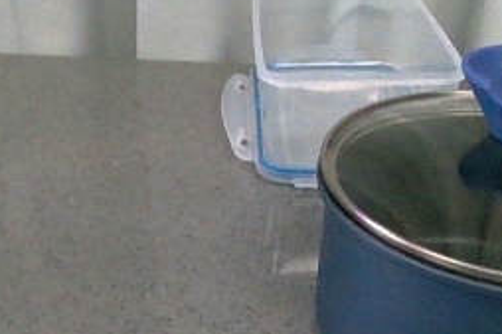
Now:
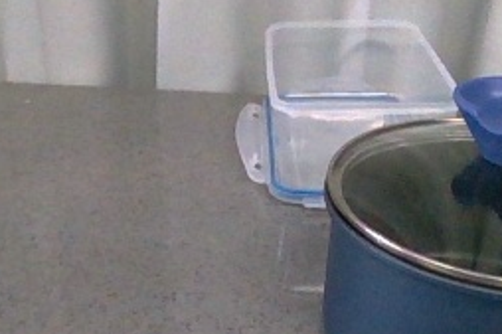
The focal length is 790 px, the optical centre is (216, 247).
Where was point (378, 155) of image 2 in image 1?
[375, 132]
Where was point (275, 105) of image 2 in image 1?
[263, 76]
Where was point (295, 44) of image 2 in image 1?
[283, 10]
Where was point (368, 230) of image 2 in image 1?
[366, 218]
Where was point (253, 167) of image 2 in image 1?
[240, 143]
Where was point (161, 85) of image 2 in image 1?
[141, 55]
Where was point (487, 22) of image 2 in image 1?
out of view
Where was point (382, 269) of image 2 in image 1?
[381, 263]
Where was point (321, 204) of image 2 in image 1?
[312, 184]
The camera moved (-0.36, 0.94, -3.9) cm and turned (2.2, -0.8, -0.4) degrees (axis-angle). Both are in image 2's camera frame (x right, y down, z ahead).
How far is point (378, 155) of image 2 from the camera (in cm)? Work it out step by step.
In image 1: (375, 132)
Lens distortion: small
Corrected for the turn = (375, 132) rotated by (-2.2, 0.8, 0.4) degrees = (386, 164)
Parallax in y = 164 - 155 = 9 px, too small to triangulate
Estimated depth ≈ 41.3 cm
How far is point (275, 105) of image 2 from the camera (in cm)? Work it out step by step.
In image 1: (263, 76)
Lens distortion: small
Corrected for the turn = (263, 76) rotated by (-2.2, 0.8, 0.4) degrees = (275, 108)
Parallax in y = 108 - 105 = 3 px, too small to triangulate
Estimated depth ≈ 53.0 cm
